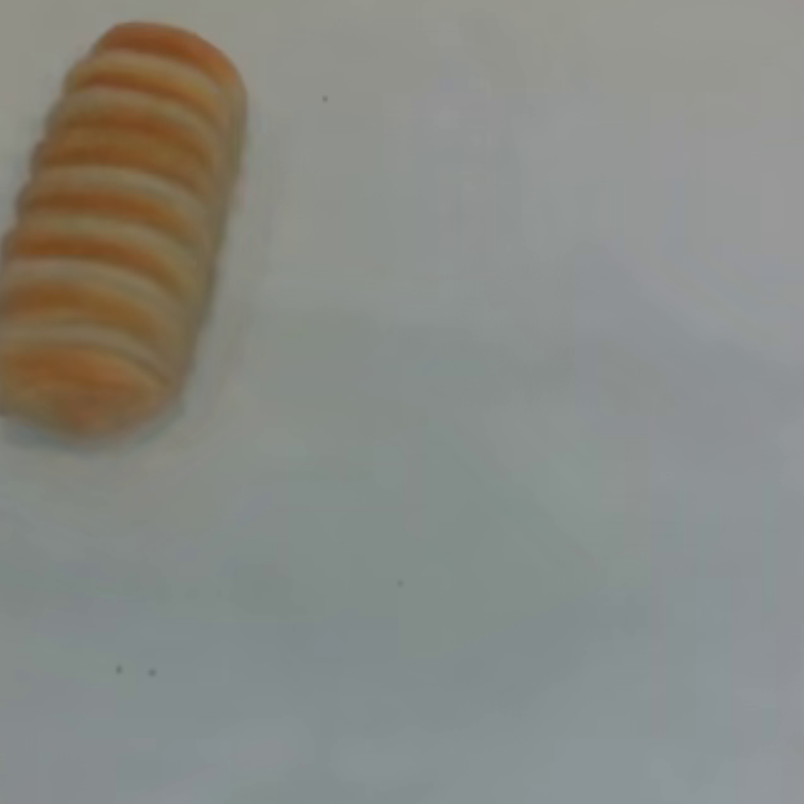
Q1. the bread at (x=107, y=265) how wide
A rough figure will do.
A1. 61 mm

